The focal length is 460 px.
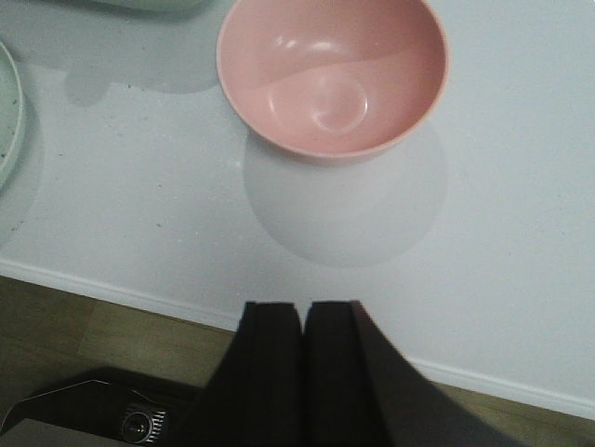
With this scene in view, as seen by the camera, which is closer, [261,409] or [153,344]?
[261,409]

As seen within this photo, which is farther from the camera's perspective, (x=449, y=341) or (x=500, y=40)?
(x=500, y=40)

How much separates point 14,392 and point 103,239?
0.94 metres

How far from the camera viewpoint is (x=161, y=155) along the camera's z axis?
312 millimetres

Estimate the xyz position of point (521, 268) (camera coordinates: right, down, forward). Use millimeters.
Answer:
(140, 35, 285)

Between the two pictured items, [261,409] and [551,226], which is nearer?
[261,409]

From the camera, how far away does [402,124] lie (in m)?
0.27

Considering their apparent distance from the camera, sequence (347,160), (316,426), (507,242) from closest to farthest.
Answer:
1. (316,426)
2. (347,160)
3. (507,242)

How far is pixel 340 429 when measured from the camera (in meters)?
0.07

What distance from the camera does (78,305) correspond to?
105.0 centimetres

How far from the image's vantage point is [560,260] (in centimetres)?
28.6

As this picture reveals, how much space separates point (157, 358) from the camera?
1012mm

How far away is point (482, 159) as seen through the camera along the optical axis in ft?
1.01

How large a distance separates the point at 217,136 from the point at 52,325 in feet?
3.04

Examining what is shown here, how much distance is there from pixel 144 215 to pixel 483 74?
0.26 metres

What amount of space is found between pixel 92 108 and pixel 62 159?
0.137 feet

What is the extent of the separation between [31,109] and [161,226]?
128 millimetres

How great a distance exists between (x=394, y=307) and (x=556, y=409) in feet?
0.34

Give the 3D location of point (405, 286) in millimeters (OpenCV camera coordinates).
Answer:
(68, 45, 282)

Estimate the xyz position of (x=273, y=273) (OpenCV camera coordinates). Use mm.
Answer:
(-13, 38, 286)

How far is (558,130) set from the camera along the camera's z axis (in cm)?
31.4

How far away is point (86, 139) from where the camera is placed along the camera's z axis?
0.32 metres

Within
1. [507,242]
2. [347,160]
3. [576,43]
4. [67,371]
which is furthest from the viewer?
[67,371]
